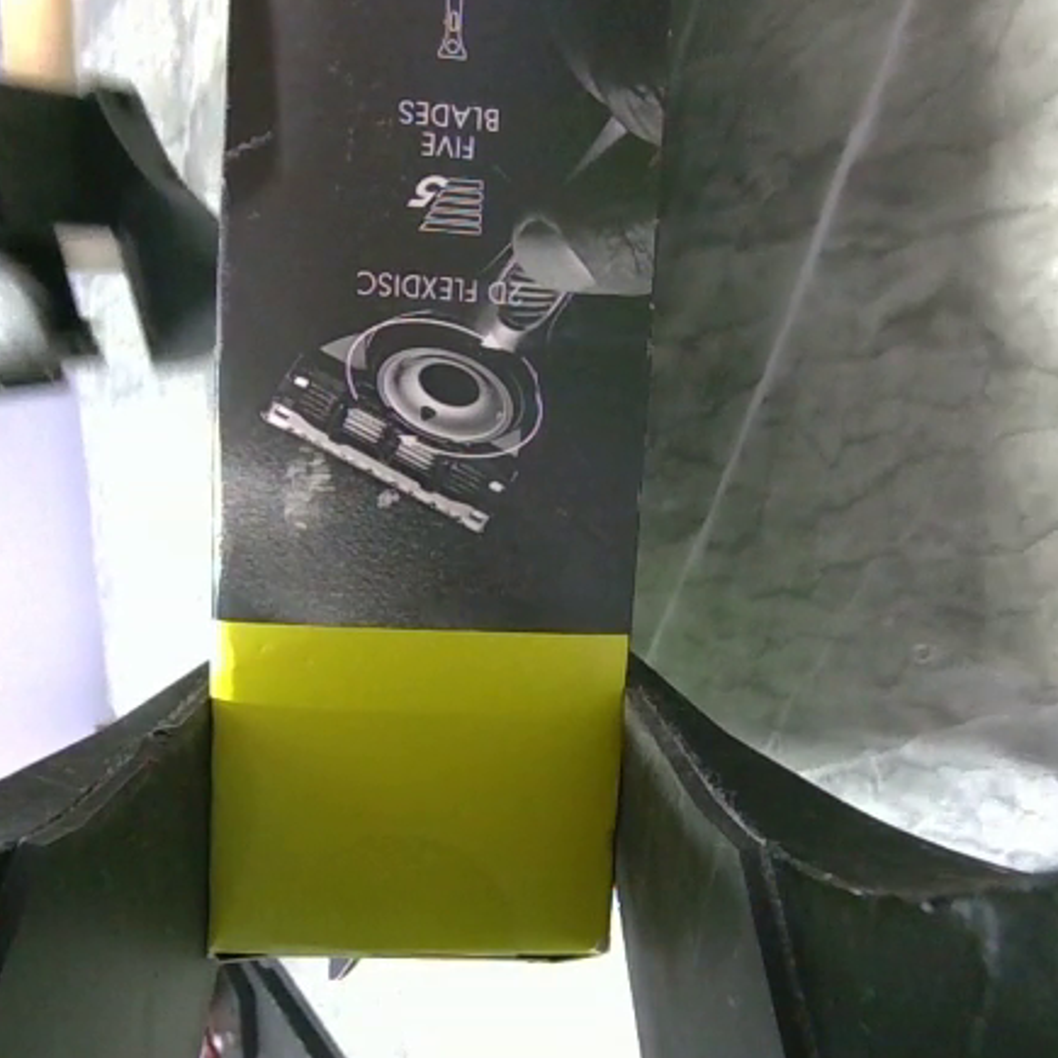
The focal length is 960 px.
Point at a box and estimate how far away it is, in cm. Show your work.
Location: (443, 156)
Edge pixels: (219, 457), (640, 473)
Size in pixels = √((640 - 219)² + (473 - 457)²) = 421 px
Physical size ≈ 5.2 cm
Distance = focal length · physical size / size in pixels = 960 · 5.2 / 421 = 11.9 cm
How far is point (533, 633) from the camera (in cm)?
11.8
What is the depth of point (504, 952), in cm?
11.9
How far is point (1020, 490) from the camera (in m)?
0.14
